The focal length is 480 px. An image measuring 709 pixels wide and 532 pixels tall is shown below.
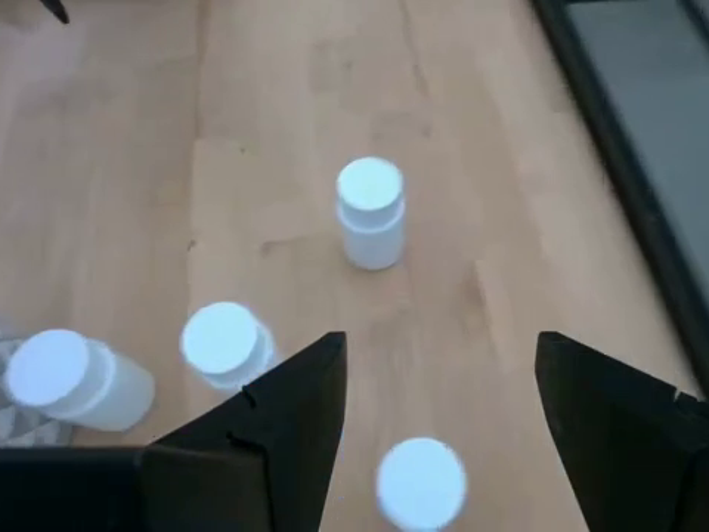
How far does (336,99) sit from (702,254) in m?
0.322

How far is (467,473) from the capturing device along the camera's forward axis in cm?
27.8

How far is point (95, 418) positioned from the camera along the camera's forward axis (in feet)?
0.858

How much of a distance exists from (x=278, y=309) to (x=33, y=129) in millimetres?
264

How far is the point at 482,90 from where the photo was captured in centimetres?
41.1

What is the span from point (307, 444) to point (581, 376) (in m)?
0.048

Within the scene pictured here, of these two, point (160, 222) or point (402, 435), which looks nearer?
point (402, 435)

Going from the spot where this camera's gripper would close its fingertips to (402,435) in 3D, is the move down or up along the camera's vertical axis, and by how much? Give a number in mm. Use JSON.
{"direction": "down", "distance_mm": 84}

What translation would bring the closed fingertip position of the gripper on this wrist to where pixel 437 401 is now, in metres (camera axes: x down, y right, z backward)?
(0.066, 0.033, -0.190)

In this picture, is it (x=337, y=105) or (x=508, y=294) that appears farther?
(x=337, y=105)

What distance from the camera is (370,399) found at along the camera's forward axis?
301 mm

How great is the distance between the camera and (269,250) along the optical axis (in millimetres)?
351

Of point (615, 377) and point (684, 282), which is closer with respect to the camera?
point (615, 377)

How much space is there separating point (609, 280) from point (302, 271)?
0.219 m

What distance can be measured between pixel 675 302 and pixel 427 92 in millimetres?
256

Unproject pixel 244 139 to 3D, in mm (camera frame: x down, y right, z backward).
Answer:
(-103, -88, -398)

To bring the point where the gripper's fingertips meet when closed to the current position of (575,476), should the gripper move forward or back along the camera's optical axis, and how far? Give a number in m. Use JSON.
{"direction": "back", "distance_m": 0.024}

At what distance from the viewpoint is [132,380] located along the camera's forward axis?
10.95 inches

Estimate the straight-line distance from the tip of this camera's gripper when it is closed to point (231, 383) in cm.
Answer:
16.7

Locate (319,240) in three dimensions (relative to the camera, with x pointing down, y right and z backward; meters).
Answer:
(-0.019, -0.024, -0.353)

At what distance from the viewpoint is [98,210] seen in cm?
37.3

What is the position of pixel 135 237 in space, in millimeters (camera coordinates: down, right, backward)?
(-21, -158, -361)

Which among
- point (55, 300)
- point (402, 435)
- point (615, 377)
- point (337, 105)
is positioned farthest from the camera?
point (337, 105)

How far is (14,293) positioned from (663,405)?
39.4 cm

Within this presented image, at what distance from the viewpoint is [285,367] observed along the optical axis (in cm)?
8.5

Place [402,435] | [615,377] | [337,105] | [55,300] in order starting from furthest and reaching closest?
1. [337,105]
2. [55,300]
3. [402,435]
4. [615,377]

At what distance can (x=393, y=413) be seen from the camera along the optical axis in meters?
0.296
